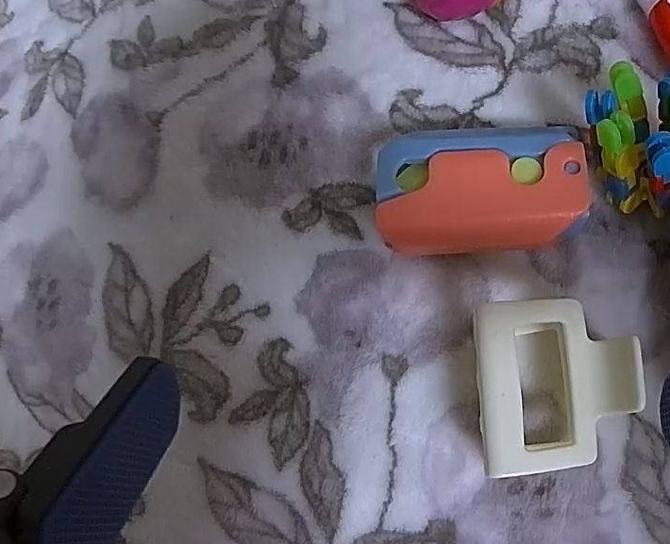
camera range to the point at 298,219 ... 8 inches
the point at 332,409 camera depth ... 8 inches
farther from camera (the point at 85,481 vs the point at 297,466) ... the point at 297,466
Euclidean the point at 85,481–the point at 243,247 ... 6 inches
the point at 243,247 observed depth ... 8 inches
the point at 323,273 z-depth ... 8 inches
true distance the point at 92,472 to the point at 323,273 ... 5 inches
